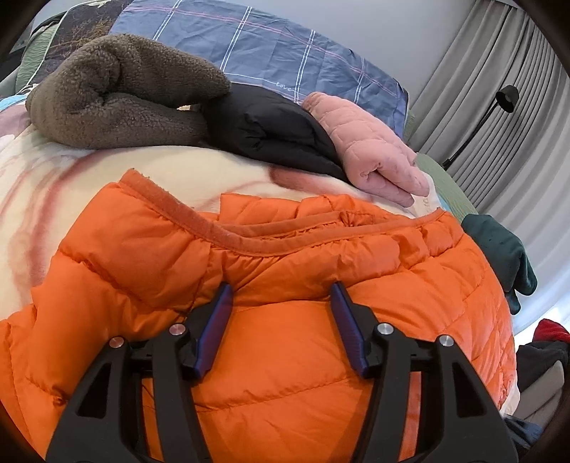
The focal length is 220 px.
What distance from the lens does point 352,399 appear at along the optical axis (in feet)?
0.198

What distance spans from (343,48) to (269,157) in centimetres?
98.7

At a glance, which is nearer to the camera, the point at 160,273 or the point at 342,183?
the point at 160,273

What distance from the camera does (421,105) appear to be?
1.145 metres

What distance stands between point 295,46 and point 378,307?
1.018 m

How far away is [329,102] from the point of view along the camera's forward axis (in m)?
0.403

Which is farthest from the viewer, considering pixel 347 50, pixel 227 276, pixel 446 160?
pixel 446 160

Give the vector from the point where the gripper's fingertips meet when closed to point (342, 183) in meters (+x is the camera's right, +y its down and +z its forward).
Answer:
(0.091, -0.110, 0.189)

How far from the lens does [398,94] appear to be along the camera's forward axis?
0.933 metres

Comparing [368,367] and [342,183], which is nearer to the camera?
[368,367]

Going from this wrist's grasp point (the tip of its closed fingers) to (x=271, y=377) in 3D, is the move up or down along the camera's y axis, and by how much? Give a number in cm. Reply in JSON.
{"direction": "down", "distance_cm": 1.9}

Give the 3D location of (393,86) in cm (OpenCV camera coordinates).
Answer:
(62.0, -81.6, 91.0)

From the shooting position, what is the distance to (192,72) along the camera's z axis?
208mm

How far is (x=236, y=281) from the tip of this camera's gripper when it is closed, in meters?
0.033

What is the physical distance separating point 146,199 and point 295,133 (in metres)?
0.224

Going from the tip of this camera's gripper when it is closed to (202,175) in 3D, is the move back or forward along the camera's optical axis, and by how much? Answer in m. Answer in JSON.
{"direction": "forward", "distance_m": 0.073}

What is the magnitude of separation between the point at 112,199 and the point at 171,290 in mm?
49

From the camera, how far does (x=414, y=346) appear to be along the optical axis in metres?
0.067

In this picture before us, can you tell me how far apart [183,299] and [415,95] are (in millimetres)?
1770

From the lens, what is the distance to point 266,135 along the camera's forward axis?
24.7 cm

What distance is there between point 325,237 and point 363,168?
0.224 metres

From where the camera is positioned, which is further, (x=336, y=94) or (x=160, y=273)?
(x=336, y=94)

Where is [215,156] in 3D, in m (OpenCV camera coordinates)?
(-0.077, -0.090, 0.237)

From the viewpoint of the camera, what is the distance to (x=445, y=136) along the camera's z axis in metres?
1.013

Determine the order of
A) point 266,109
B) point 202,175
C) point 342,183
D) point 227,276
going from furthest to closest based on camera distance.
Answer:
point 342,183 → point 266,109 → point 202,175 → point 227,276

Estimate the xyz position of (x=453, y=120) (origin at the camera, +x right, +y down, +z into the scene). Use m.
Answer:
(1.081, -0.714, 0.934)

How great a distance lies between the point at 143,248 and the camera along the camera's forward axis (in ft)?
0.260
